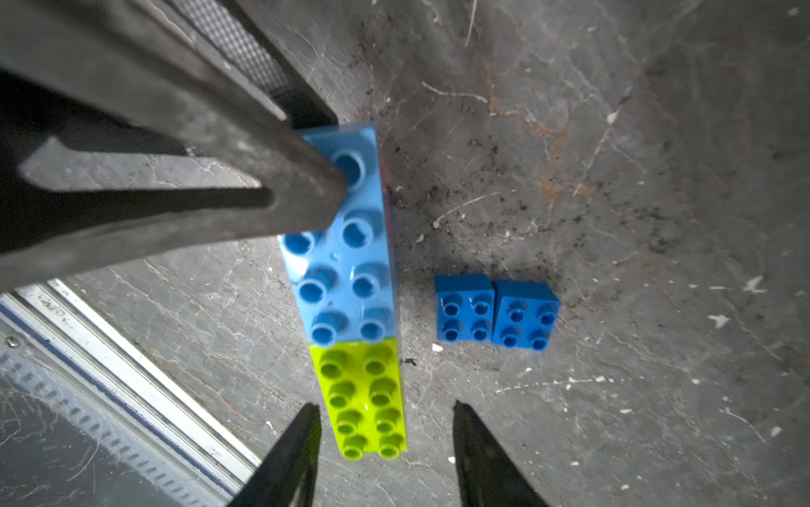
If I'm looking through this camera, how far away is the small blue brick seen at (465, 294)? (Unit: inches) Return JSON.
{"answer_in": 6.2}
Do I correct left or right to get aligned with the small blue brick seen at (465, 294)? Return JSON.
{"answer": "right"}
